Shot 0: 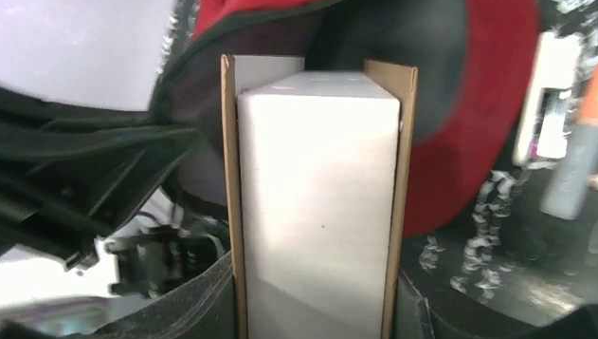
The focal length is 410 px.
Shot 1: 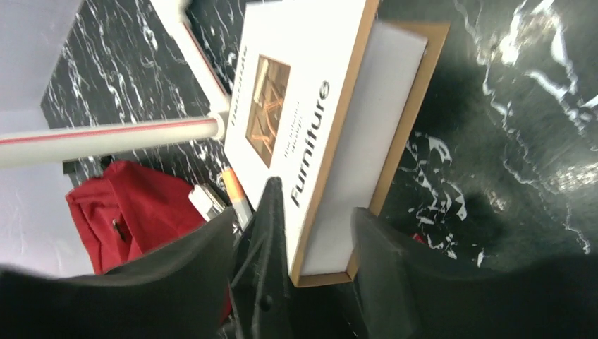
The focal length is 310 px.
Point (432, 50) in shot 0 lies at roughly 353 mm from the camera.
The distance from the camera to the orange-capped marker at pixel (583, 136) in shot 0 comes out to 297 mm.
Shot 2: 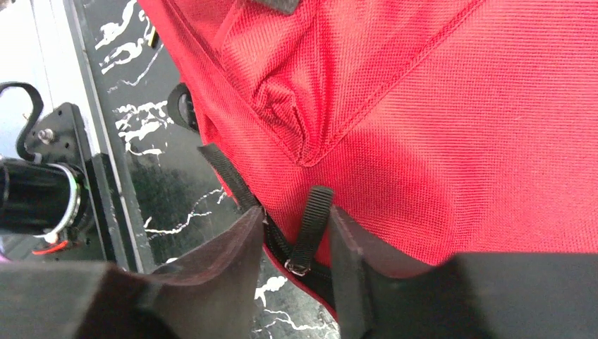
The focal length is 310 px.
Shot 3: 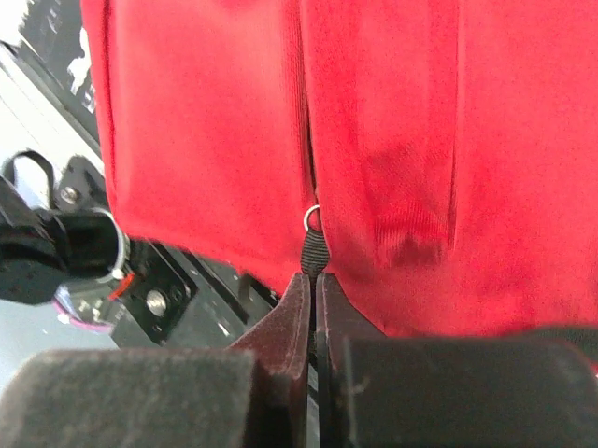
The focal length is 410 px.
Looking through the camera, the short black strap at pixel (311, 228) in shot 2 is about 140 mm away.
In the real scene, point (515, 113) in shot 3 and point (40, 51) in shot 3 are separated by 470 mm, point to point.
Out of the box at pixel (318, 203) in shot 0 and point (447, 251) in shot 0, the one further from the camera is point (447, 251) in shot 0.
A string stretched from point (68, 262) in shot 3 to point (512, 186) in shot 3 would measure 309 mm.
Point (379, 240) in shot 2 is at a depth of 98 mm.
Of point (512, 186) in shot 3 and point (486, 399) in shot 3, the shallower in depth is point (486, 399) in shot 3.
